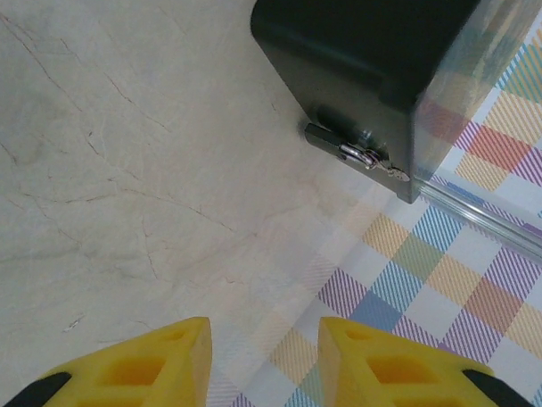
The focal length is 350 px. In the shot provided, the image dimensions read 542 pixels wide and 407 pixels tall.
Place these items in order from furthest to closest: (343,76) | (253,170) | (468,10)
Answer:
1. (253,170)
2. (343,76)
3. (468,10)

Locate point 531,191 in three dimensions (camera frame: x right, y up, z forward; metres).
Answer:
(0.505, 0.023, 0.683)

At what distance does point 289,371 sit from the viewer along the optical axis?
2.494ft

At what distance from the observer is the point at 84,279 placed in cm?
17.0

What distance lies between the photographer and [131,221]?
6.83 inches

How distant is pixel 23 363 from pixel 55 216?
0.088m

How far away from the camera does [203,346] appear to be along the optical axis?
0.266 ft

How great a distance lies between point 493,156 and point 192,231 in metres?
0.669

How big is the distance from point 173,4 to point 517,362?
0.875m

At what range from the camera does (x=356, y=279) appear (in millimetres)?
822

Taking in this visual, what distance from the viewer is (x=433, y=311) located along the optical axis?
0.771 metres

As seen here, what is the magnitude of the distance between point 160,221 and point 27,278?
0.068 metres

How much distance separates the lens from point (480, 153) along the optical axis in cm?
69.0

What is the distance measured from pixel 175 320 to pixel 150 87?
0.198 metres

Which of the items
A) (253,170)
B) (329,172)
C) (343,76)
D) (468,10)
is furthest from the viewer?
(329,172)

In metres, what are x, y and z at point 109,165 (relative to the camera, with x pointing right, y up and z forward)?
(-0.068, 0.016, 0.144)

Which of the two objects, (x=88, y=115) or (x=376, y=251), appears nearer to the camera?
(x=88, y=115)

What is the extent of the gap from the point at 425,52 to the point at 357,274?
2.463 ft

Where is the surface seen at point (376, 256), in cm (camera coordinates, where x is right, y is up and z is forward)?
(25.1, -12.6, 83.8)

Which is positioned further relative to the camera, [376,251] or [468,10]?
[376,251]

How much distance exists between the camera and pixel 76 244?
153 mm

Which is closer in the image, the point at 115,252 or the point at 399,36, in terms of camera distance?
the point at 399,36

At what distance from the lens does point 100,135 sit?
133 mm
